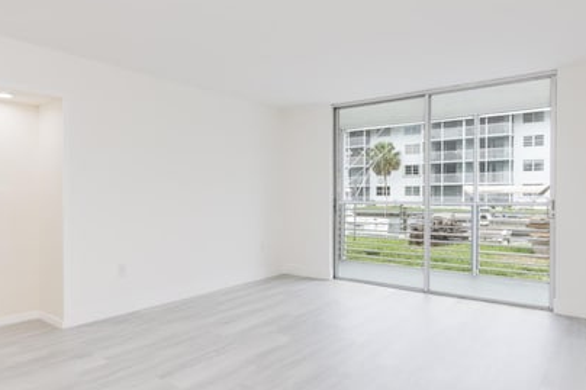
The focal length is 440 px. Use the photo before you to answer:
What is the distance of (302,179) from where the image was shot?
6140mm

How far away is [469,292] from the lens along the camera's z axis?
5344mm

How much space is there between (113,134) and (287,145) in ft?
9.23

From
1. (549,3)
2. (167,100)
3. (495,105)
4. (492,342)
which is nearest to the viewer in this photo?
(549,3)

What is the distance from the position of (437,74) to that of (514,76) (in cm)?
77

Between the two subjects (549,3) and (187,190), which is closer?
(549,3)

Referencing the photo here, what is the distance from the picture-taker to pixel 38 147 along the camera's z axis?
3.71m

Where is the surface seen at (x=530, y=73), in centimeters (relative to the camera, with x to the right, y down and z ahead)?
(226, -119, 472)

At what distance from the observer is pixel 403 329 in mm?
3862

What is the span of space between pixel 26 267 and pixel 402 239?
4410 millimetres

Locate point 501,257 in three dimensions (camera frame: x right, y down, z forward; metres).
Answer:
(2.40, 0.74, 5.62)

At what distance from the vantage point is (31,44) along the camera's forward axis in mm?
3256

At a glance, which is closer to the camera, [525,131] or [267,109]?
[525,131]

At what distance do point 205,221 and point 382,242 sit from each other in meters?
2.44

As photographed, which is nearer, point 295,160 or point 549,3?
point 549,3

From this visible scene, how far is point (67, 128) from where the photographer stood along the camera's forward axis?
3.52 m

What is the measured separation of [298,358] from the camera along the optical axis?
309 centimetres

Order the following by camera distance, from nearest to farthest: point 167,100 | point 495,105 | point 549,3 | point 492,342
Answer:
point 549,3 → point 492,342 → point 167,100 → point 495,105

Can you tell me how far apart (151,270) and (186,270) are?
501 millimetres

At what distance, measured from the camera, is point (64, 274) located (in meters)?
3.51

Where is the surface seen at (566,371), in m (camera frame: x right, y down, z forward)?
(1.72, 1.14, 3.11)

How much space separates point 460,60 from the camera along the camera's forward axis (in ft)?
13.7

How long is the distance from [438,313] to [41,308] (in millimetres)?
3749
